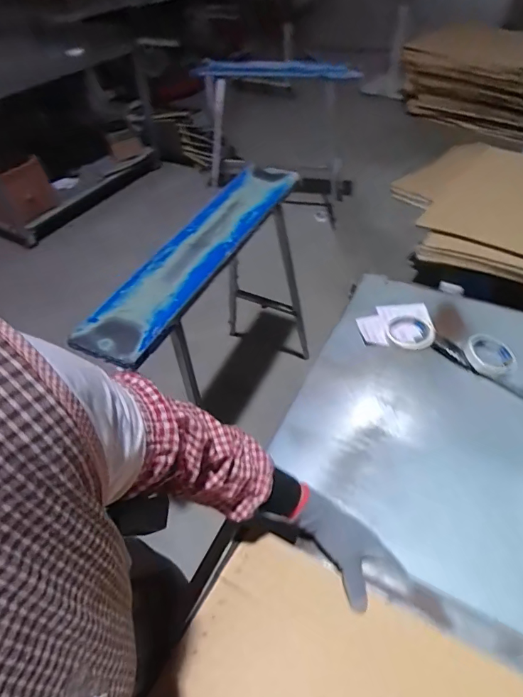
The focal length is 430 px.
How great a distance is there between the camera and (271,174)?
139.5 cm

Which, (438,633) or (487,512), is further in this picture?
(487,512)

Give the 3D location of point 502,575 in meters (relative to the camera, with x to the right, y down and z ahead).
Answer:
(0.328, 0.309, 0.582)

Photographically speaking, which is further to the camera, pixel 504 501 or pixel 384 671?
pixel 504 501

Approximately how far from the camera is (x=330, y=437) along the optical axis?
0.732 metres

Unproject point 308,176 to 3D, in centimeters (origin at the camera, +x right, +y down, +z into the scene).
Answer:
(29.4, -107.0, 266.2)

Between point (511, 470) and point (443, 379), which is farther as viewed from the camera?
point (443, 379)

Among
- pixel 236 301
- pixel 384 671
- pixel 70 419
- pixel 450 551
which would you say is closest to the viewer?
pixel 70 419

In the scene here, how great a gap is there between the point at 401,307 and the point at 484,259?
124.7 centimetres

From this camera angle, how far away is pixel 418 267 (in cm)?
214.3

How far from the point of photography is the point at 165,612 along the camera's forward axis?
53.0cm

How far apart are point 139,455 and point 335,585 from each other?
1.131ft

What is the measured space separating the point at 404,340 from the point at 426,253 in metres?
1.369

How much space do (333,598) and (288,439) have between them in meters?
0.275

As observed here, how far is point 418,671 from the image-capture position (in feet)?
1.503

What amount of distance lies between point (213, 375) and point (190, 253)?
1030 millimetres

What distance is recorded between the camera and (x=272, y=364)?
1.949m

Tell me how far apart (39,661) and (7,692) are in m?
0.017

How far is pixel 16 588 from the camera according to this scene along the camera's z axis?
192 millimetres

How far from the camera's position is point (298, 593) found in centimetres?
50.8

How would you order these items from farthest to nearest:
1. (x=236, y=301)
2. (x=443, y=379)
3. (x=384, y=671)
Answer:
(x=236, y=301), (x=443, y=379), (x=384, y=671)

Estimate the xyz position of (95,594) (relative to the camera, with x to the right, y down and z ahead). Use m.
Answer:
(-0.095, 0.140, 0.244)

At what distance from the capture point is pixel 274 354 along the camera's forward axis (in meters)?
1.961
